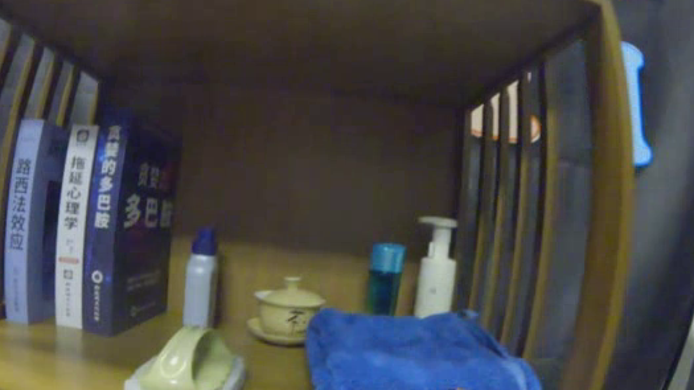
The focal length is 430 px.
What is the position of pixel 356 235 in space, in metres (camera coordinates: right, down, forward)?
(0.013, 0.063, 0.582)

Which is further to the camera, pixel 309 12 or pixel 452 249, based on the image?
pixel 452 249

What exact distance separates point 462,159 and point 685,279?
596 mm

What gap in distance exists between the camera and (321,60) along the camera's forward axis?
1.599 feet

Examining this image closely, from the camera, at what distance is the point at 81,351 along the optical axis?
0.327 metres

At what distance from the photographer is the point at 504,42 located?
1.256ft

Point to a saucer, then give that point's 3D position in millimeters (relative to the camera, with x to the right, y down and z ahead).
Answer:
(265, 336), at (-91, 177, 446)

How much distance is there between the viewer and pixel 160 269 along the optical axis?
0.525 metres

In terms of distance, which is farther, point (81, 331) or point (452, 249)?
point (452, 249)

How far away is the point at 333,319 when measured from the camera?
0.371m

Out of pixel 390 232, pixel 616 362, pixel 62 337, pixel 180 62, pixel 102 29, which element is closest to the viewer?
pixel 62 337

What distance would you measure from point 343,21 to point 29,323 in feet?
1.587

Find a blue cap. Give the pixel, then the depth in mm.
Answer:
(204,242), 479 mm

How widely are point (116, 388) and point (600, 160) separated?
1.349 feet

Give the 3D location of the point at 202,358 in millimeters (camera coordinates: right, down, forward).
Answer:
(-105, 134, 280)

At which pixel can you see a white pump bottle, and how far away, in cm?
(435,267), 49.1 cm

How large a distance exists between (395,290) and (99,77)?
54.1cm

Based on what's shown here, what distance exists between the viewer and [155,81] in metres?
0.577

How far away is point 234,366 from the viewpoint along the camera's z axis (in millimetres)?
309

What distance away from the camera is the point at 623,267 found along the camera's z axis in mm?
233

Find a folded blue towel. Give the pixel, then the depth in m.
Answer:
[409, 362], 0.283 m
